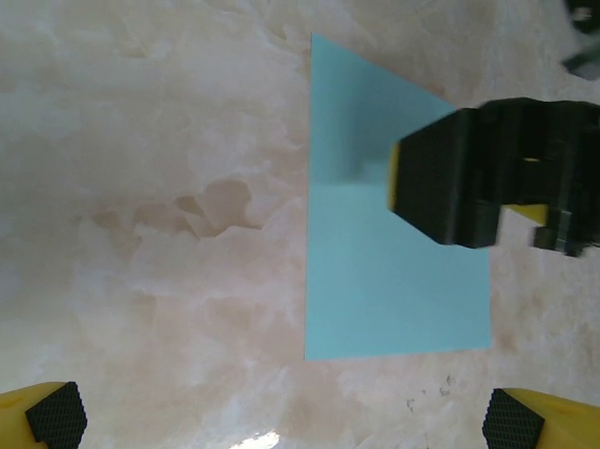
<question>Are my fingertips within 8cm of the paper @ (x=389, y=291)? (Y/N)</question>
<answer>N</answer>
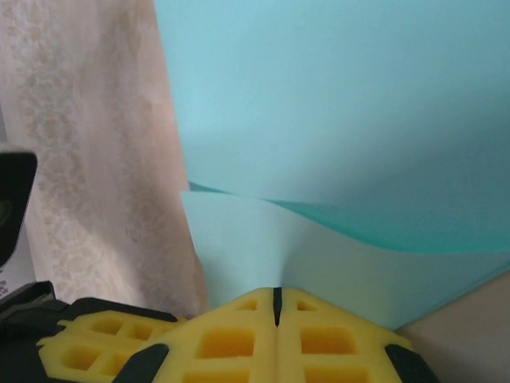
<question>Are my fingertips within 10cm of the turquoise paper @ (x=365, y=102)? (Y/N)</question>
<answer>Y</answer>
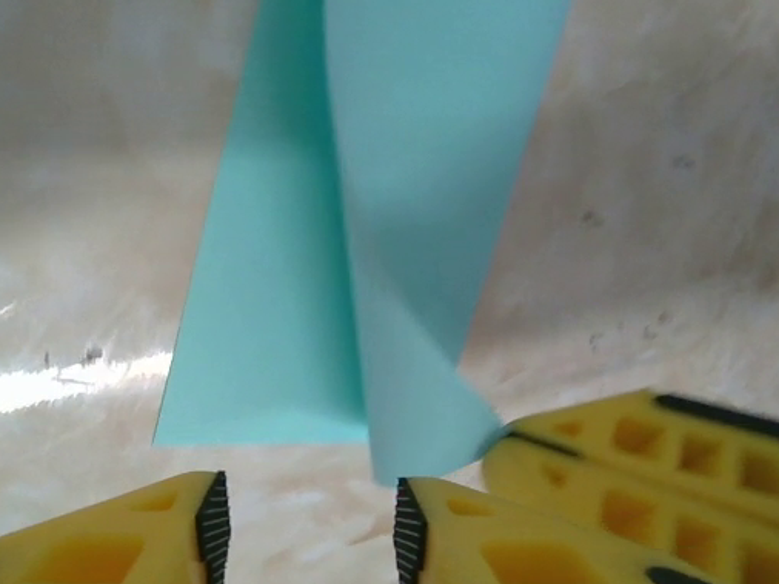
<question>Are my fingertips within 27cm of the paper @ (x=436, y=11)? (Y/N)</question>
<answer>Y</answer>
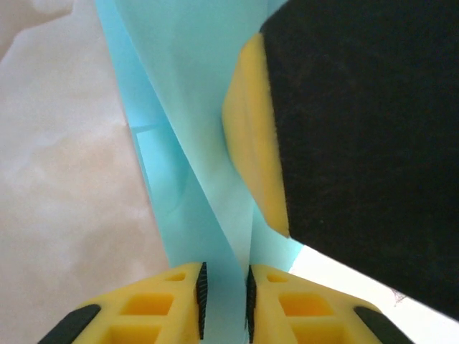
<question>Are my fingertips within 15cm of the turquoise paper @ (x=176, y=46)? (Y/N)</question>
<answer>Y</answer>
